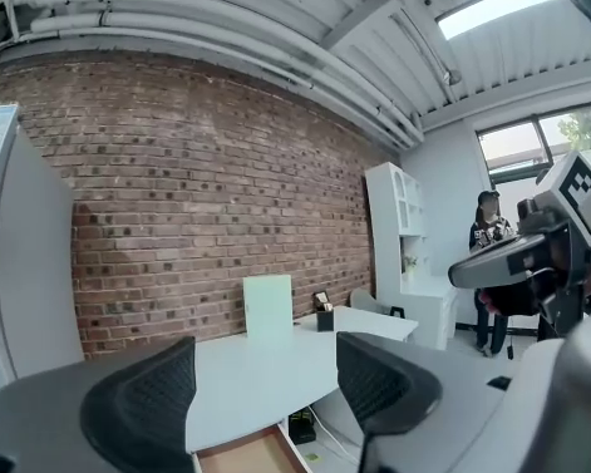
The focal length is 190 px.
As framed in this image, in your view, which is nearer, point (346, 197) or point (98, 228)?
point (98, 228)

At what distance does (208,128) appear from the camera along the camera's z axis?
948 millimetres

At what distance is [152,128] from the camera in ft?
2.47

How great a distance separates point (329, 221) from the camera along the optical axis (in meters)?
1.47

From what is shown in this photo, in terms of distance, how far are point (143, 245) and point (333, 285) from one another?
1271 mm

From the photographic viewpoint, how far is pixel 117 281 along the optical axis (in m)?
0.60

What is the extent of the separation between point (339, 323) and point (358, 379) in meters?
1.11

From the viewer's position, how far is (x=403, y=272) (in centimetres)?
204.6

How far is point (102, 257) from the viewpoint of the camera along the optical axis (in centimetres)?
57.4

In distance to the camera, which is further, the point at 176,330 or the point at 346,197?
the point at 346,197

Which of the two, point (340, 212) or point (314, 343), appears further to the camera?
point (340, 212)

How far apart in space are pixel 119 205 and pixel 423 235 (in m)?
2.69

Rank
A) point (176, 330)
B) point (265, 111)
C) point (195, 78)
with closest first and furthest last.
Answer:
point (176, 330) → point (195, 78) → point (265, 111)

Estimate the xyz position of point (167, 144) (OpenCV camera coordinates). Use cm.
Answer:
(-63.9, -48.7, 79.9)

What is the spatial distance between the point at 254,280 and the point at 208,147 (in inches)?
30.33

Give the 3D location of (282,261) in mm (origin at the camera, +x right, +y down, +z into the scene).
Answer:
(-76, 156, 1167)

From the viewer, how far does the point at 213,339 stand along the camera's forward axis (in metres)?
0.84

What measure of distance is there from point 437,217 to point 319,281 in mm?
2035

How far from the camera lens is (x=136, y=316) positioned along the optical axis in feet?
2.08

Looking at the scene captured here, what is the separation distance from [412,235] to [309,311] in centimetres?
132.3

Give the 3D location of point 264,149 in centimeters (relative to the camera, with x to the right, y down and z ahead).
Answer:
(-19.2, -56.4, 116.9)

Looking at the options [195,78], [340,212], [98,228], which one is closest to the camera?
[98,228]

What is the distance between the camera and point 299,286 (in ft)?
4.03
